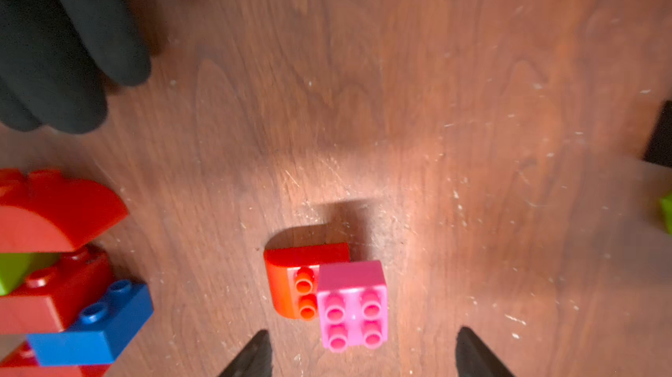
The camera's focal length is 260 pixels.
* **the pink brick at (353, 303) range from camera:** 12.4 centimeters.
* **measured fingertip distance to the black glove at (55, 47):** 15.2 centimeters.
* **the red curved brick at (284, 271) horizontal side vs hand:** Left.
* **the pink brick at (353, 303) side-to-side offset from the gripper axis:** Left: 0.6 centimeters.
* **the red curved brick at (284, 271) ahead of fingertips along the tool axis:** 4.3 centimeters.
